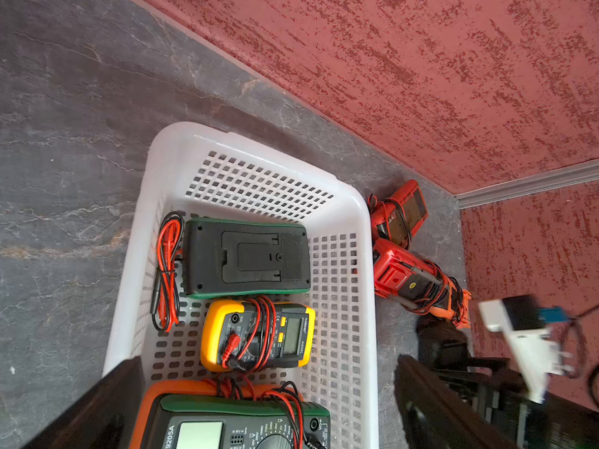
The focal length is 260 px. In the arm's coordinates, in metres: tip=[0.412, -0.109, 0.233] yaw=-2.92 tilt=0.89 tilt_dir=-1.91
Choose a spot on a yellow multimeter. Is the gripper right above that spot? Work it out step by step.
Yellow multimeter: at (232, 318)
Where the gripper would land: (156, 322)
Offset right in the picture ~ 0.065 m
Offset up in the picture ~ 0.003 m
Picture right, in the arm's axes = (cos(yaw), sin(yaw)) = (cos(-2.92), sin(-2.92)) = (-0.976, -0.220)
Picture up, in the arm's axes = (-sin(yaw), cos(yaw)) = (0.220, -0.976)
Move = offset right * picture right + offset up * picture up = 0.065 * (-0.976, -0.220) + 0.003 * (0.220, -0.976) = (-0.063, -0.017) m
Goal = tip + move = (0.412, -0.109) + (-0.063, -0.017) = (0.349, -0.126) m
Length of the move = sqrt((-0.063)**2 + (-0.017)**2) = 0.065 m
Lined up (within 0.02 m)? 0.065 >= 0.02, so no
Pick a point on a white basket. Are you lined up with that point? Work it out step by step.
White basket: at (214, 174)
Where the gripper would land: (156, 322)
Offset right in the picture ~ 0.035 m
Offset up in the picture ~ 0.138 m
Picture right, in the arm's axes = (cos(yaw), sin(yaw)) = (cos(-2.92), sin(-2.92)) = (-0.976, -0.220)
Picture up, in the arm's axes = (-sin(yaw), cos(yaw)) = (0.220, -0.976)
Move = offset right * picture right + offset up * picture up = 0.035 * (-0.976, -0.220) + 0.138 * (0.220, -0.976) = (-0.004, -0.142) m
Goal = tip + move = (0.412, -0.109) + (-0.004, -0.142) = (0.408, -0.251) m
Length of the move = sqrt((-0.004)**2 + (-0.142)**2) = 0.142 m
Lined up (within 0.02 m)? 0.142 >= 0.02, so no
